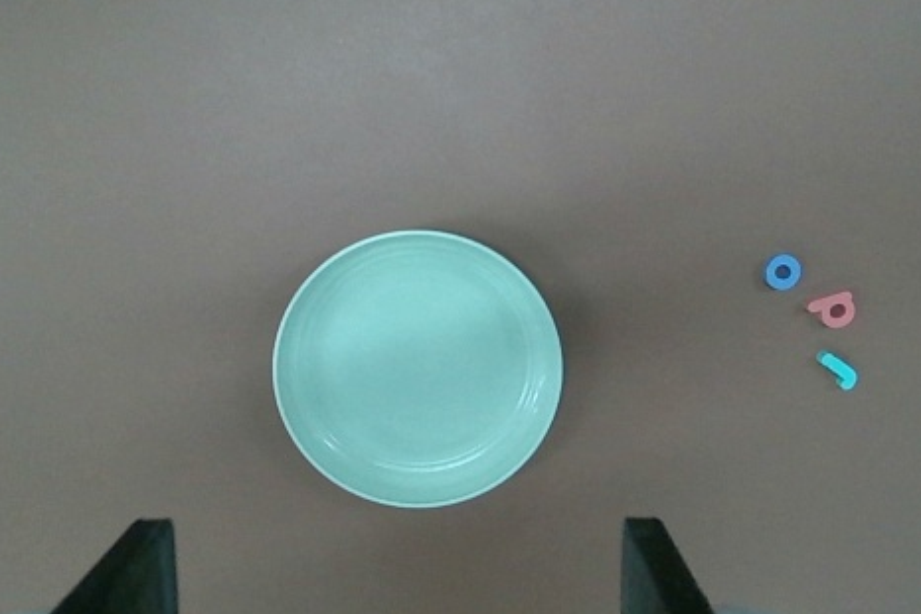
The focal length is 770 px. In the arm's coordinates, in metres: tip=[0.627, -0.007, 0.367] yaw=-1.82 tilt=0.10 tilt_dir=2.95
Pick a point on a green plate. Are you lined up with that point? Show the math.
Green plate: at (418, 348)
Where the gripper would land: (430, 240)
Error right in the picture: about -0.011 m
Error up in the picture: about -0.079 m
Picture right, in the arm's axes = (cos(yaw), sin(yaw)) = (cos(-1.82), sin(-1.82)) = (-0.247, -0.969)
Picture up, in the arm's axes = (-sin(yaw), cos(yaw)) = (0.969, -0.247)
Move = error right * picture right + error up * picture up = -0.011 * (-0.247, -0.969) + (-0.079) * (0.969, -0.247) = (-0.074, 0.030) m
Goal = tip + move = (0.627, -0.007) + (-0.074, 0.030) = (0.553, 0.023) m
Distance to move = sqrt((-0.074)^2 + 0.030^2) = 0.080 m
Lined up (within 0.02 m)? 0.080 >= 0.02, so no
